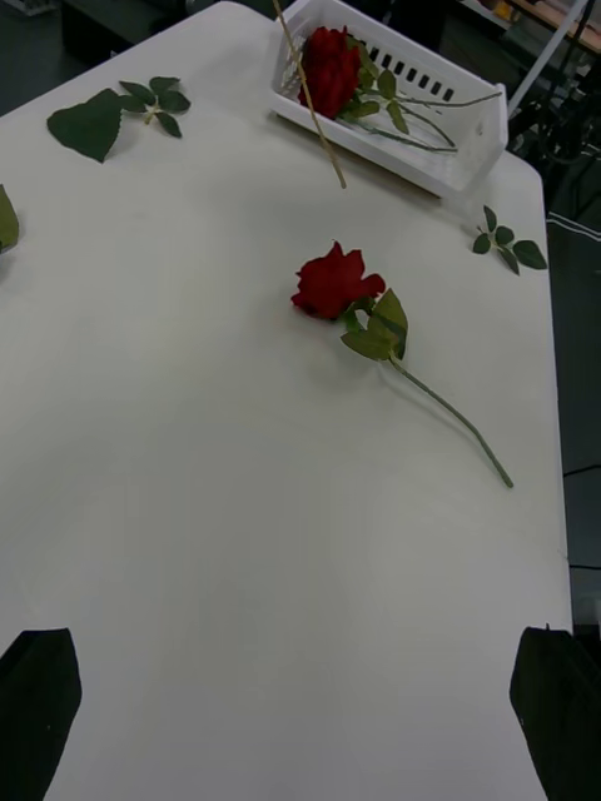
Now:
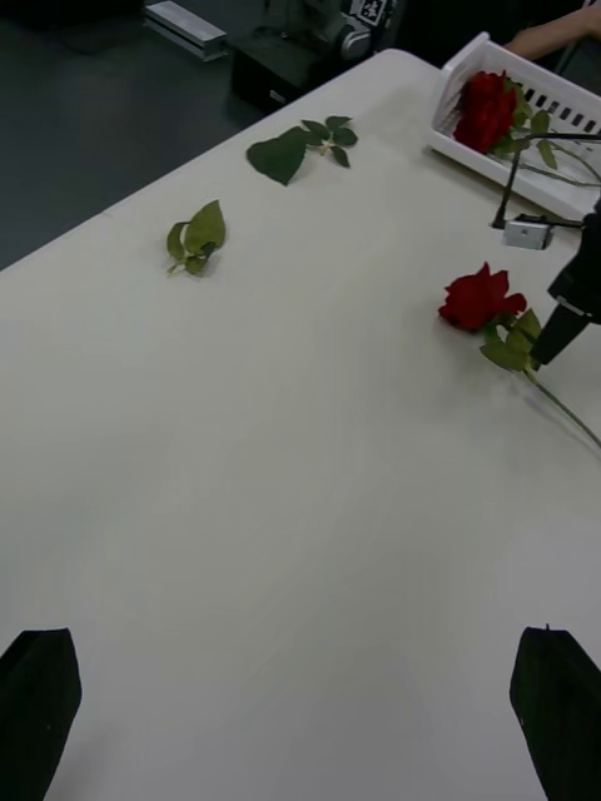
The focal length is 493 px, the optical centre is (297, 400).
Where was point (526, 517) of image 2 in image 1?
[403, 526]
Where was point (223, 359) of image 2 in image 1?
[21, 392]
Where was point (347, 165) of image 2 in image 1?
[178, 135]
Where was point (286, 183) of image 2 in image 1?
[101, 159]
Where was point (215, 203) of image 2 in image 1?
[2, 188]
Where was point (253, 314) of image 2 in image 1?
[62, 328]
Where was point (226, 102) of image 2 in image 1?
[59, 64]
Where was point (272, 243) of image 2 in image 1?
[85, 234]
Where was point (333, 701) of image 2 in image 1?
out of view
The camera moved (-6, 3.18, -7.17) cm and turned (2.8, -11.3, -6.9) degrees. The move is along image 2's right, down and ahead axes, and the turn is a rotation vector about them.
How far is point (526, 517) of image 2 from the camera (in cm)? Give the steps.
Same point in image 1: (403, 526)
Lens distortion: small
Without the rotation = (403, 526) rotated by (-2.8, 11.3, 6.9) degrees = (494, 580)
Disparity in y = 580 - 517 = 63 px
Pixels from centre = 580 - 400 = 180 px
Depth = (focal length * move down - pixels from centre * move ahead) / disparity = (493 * 3.18 - 180 * (-7.17)) / 63 = (1567.74 - (-1290.6)) / 63 = 2858.34 / 63 = 45.4 cm
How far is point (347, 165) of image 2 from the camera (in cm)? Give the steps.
Same point in image 1: (178, 135)
Lens distortion: small
Without the rotation = (178, 135) rotated by (-2.8, 11.3, 6.9) degrees = (308, 164)
Disparity in x = 308 - 347 = -39 px
Pixels from centre = 308 - 297 = 11 px
Depth = (focal length * move right - pixels from centre * move ahead) / disparity = (493 * (-6) - 11 * (-7.17)) / (-39) = (-2958 - (-78.87)) / (-39) = -2879.13 / (-39) = 73.8 cm
